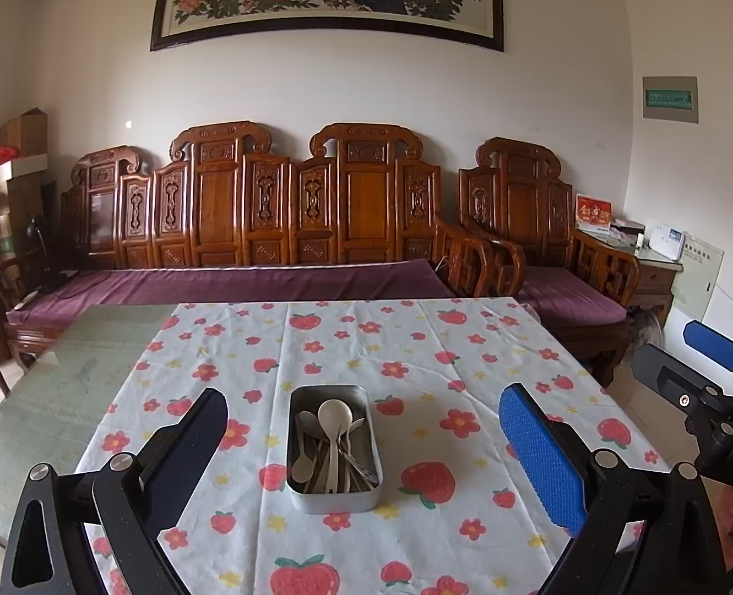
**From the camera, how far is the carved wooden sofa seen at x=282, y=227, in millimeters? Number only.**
1471

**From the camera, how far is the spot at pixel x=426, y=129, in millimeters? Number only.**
1461

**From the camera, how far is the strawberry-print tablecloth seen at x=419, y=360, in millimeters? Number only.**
698

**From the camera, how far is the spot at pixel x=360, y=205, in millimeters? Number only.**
1491

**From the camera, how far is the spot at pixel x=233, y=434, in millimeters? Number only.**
483

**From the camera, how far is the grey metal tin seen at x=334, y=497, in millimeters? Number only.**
352

